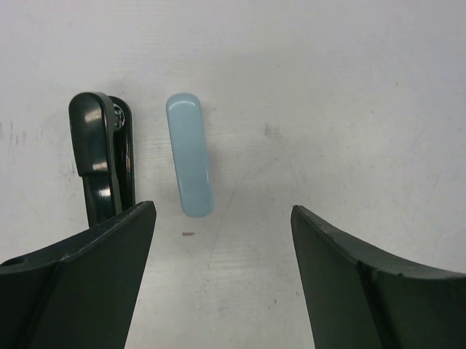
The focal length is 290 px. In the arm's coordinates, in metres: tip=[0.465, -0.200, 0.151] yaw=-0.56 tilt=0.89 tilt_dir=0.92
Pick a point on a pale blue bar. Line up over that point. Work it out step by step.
Pale blue bar: at (183, 105)
Where the gripper would land: (214, 198)
Offset right in the image ≈ -0.025 m
Offset up in the image ≈ 0.074 m
Image right, in the arm's axes = (cos(yaw), sin(yaw)) = (cos(-0.56), sin(-0.56)) = (0.847, -0.531)
Image up, in the arm's axes = (-sin(yaw), cos(yaw)) = (0.531, 0.847)
Move = offset right * image right + offset up * image up = -0.025 * (0.847, -0.531) + 0.074 * (0.531, 0.847) = (0.018, 0.076) m
New position = tip + move = (0.465, -0.200) + (0.018, 0.076) = (0.483, -0.124) m
Distance to move = sqrt(0.018^2 + 0.076^2) = 0.078 m
Lined up already (within 0.02 m)? 0.078 >= 0.02, so no
